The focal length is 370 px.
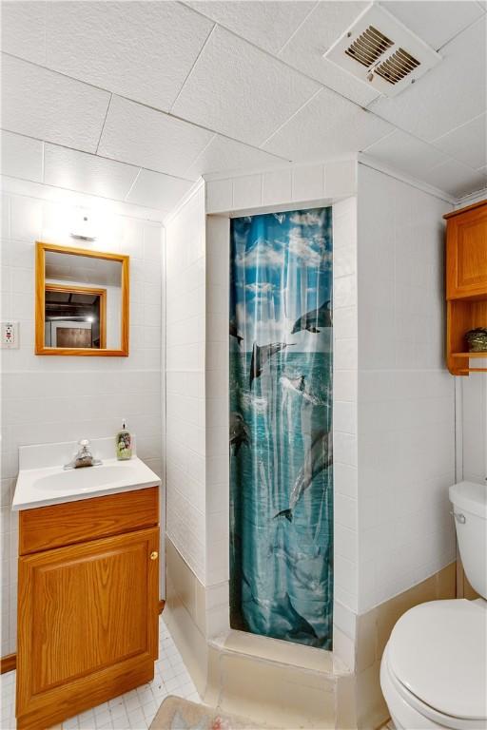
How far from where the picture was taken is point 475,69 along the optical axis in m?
1.09

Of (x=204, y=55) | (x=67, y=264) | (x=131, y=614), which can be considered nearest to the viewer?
(x=204, y=55)

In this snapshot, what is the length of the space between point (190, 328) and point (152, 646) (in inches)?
57.6

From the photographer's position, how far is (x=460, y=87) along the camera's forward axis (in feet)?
3.80

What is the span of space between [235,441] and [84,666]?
43.2 inches

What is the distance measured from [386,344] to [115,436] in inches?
58.7

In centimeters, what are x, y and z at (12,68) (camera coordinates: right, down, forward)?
(-67, -86, 107)

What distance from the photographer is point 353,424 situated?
152cm

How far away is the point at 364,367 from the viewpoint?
1.53m

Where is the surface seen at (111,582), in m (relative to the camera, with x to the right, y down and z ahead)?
(-0.56, 0.92, 1.57)

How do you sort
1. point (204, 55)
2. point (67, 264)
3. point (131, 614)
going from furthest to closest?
point (67, 264) → point (131, 614) → point (204, 55)

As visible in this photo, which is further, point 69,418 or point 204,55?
point 69,418

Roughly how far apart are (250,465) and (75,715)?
124 cm

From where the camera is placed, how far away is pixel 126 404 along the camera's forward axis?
2090 millimetres

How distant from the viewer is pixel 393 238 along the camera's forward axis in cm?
165

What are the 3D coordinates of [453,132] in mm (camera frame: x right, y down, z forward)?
(788, -874, 1383)

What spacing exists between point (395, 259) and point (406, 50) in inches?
31.2

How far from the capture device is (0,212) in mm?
1775

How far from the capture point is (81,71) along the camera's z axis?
108cm

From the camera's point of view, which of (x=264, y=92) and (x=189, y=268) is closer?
(x=264, y=92)

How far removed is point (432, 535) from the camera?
179 centimetres

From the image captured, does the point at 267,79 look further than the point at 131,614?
No

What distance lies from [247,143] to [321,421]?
1193 millimetres
